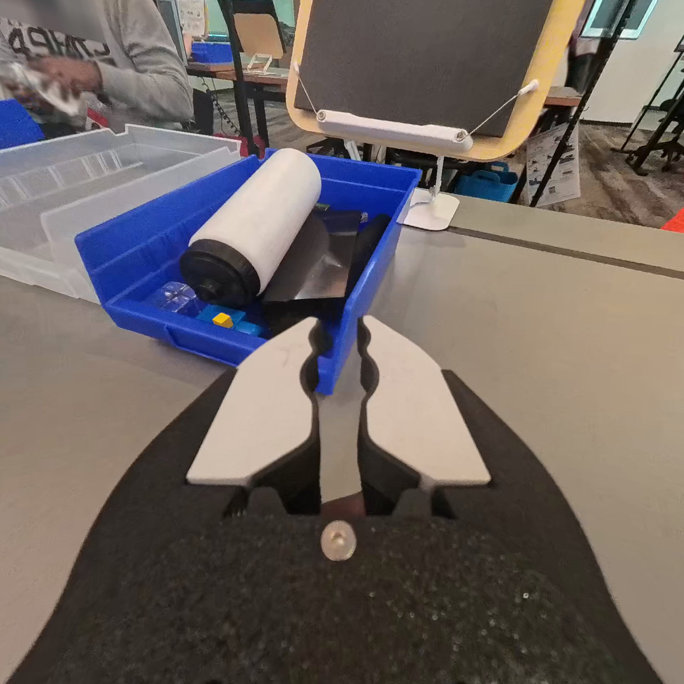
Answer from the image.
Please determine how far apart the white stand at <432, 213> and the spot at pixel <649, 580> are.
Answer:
around 49.7 centimeters
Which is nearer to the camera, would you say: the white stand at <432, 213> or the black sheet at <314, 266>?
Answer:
the black sheet
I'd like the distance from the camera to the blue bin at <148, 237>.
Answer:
around 25.9 centimeters
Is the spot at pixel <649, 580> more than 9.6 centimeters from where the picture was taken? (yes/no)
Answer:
yes
